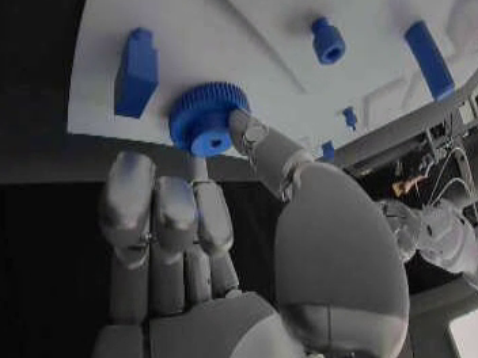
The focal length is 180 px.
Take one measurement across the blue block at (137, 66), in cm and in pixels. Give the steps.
Actual span ≈ 3.2 cm
Opposite edges: (133, 117), (140, 29)
Span in pixels = √((140 − 133)² + (117 − 29)²) = 88 px
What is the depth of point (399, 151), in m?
1.117
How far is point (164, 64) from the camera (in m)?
0.085
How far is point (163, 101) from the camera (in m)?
0.110
